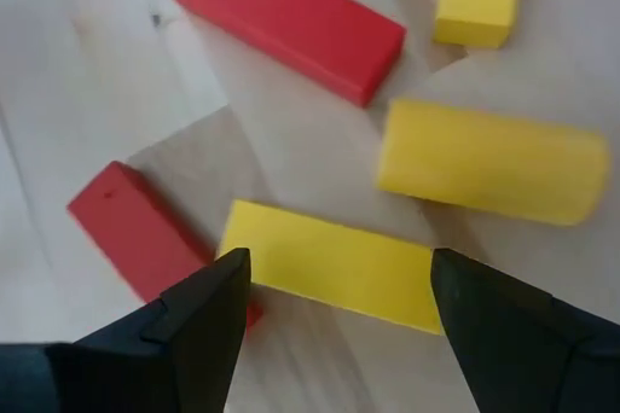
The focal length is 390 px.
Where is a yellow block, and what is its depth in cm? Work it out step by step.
Pixel: (341, 266)
Opposite edges: (326, 303), (346, 227)
Span in pixels = √((346 − 326)² + (303 − 227)²) = 79 px
Actual span ≈ 2.4 cm
Distance = focal length × actual span / span in pixels = 390 × 2.4 / 79 = 11.8 cm
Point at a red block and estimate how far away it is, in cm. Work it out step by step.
Pixel: (148, 239)
Opposite edges: (109, 258), (168, 206)
Span in pixels = √((168 − 109)² + (258 − 206)²) = 79 px
Actual span ≈ 2.6 cm
Distance = focal length × actual span / span in pixels = 390 × 2.6 / 79 = 12.8 cm
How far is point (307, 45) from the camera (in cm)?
13.5
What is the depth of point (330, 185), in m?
0.141
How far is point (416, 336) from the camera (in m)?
0.129
